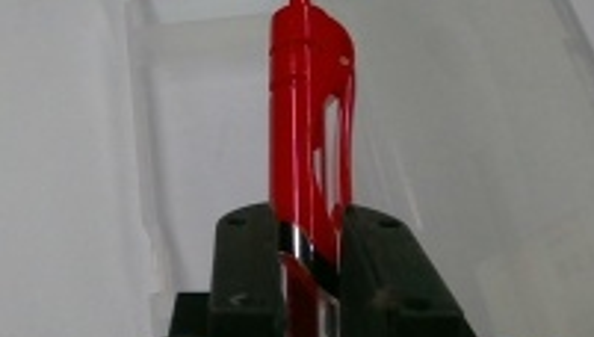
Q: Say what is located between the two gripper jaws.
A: A red pen is between the two dark gripper jaws.
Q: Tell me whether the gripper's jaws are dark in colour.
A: Yes, they are dark.
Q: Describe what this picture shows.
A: A dark gripper holds a red pen with a clip upright in front of a blurry, pale translucent plastic surface.
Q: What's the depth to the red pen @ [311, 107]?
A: Close to 0.097 m.
